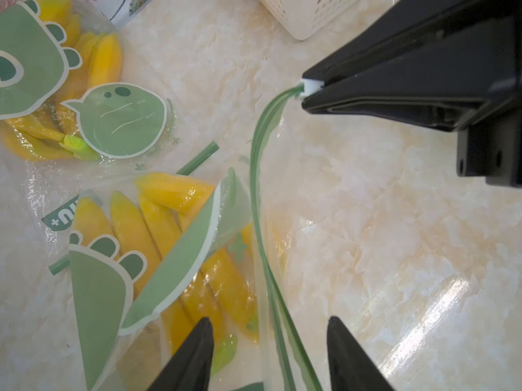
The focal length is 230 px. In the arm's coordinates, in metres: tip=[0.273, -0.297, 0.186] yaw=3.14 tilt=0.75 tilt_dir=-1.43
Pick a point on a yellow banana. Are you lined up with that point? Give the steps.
Yellow banana: pixel (107, 60)
Going straight down, the gripper lands at: (291, 290)
Error right in the picture ~ -0.257 m
Error up in the picture ~ 0.300 m
Picture right, in the arm's axes = (cos(yaw), sin(yaw)) = (cos(3.14), sin(3.14)) = (-1.000, 0.002)
Picture up, in the arm's axes = (-sin(yaw), cos(yaw)) = (-0.002, -1.000)
Move = error right * picture right + error up * picture up = -0.257 * (-1.000, 0.002) + 0.300 * (-0.002, -1.000) = (0.256, -0.301) m
Target = tip + move = (0.273, -0.297) + (0.256, -0.301) = (0.529, -0.598) m
Distance to move = sqrt(0.256**2 + (-0.301)**2) = 0.395 m
Lined up (within 0.02 m)? 0.395 >= 0.02, so no
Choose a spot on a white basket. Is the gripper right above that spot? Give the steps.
White basket: pixel (302, 16)
Going straight down, the gripper lands at: (291, 290)
Error right in the picture ~ 0.026 m
Error up in the picture ~ 0.299 m
Picture right, in the arm's axes = (cos(yaw), sin(yaw)) = (cos(3.14), sin(3.14)) = (-1.000, 0.002)
Picture up, in the arm's axes = (-sin(yaw), cos(yaw)) = (-0.002, -1.000)
Move = error right * picture right + error up * picture up = 0.026 * (-1.000, 0.002) + 0.299 * (-0.002, -1.000) = (-0.027, -0.299) m
Target = tip + move = (0.273, -0.297) + (-0.027, -0.299) = (0.246, -0.596) m
Distance to move = sqrt((-0.027)**2 + (-0.299)**2) = 0.300 m
Lined up (within 0.02 m)? 0.300 >= 0.02, so no
